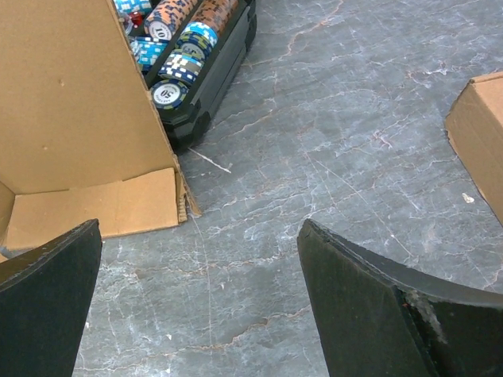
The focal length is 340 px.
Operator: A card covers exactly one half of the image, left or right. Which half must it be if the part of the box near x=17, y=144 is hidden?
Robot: Left.
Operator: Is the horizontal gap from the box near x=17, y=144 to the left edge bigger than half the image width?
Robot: No.
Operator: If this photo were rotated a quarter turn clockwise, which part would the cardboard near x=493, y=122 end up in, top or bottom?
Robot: Bottom.
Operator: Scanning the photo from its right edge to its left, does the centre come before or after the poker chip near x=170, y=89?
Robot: Before.
